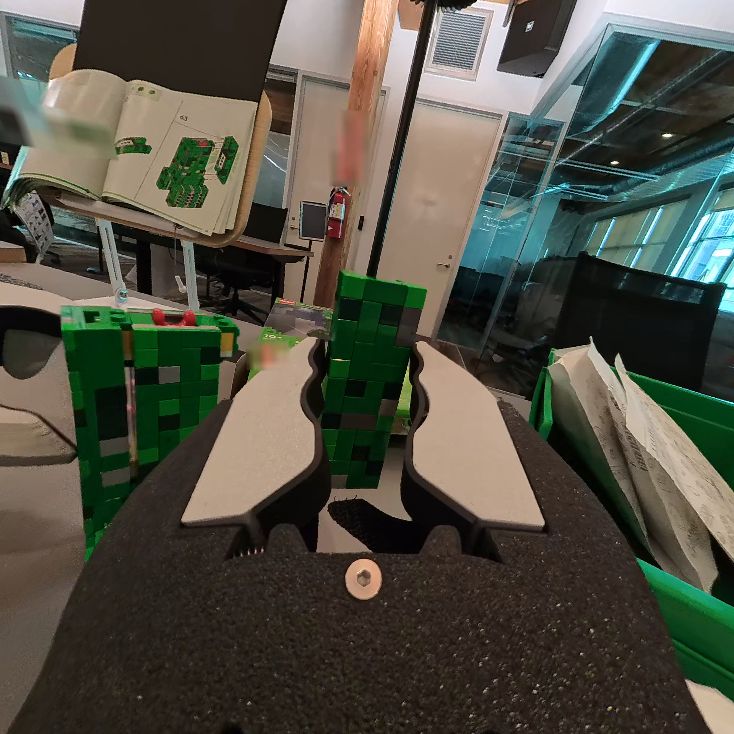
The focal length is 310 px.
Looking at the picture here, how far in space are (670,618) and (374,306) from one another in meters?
0.204

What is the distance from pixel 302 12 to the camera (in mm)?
3066

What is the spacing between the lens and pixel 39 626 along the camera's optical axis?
142 millimetres

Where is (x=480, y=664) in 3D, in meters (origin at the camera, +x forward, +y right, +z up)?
(0.041, 0.015, -0.040)

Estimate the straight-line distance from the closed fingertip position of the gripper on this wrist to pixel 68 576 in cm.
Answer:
20.0

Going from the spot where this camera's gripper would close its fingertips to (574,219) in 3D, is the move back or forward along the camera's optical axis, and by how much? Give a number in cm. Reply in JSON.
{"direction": "forward", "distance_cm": 374.6}

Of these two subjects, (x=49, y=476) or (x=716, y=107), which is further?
(x=716, y=107)

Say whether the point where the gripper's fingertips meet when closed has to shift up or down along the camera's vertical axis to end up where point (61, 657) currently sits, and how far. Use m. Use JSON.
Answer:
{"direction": "down", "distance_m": 0.051}

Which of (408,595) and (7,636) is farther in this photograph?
(7,636)

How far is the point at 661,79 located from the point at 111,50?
4.631 meters

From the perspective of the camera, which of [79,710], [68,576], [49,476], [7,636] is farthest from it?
[49,476]

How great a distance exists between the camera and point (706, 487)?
0.231 m

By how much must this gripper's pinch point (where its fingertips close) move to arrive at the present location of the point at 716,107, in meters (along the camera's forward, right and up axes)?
(2.998, 3.566, 2.636)

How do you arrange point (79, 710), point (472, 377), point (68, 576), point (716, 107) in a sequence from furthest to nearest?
point (716, 107)
point (68, 576)
point (472, 377)
point (79, 710)

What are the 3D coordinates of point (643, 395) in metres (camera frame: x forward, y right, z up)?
(0.277, 0.249, -0.026)

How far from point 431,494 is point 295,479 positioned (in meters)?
0.030

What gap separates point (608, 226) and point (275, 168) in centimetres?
495.8

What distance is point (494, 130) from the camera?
10.289ft

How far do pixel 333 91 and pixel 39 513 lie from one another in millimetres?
4327

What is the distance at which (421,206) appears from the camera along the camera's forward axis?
3485 millimetres

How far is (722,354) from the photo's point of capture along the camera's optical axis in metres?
2.801

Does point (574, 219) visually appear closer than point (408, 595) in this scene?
No

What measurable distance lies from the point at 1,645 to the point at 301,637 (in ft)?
0.639

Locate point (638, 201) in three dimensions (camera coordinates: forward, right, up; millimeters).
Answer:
(4848, 4276, 2603)

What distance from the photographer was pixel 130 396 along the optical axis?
0.444 feet

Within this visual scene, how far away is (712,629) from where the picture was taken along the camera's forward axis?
14.0cm

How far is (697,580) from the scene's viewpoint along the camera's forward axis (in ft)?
0.667
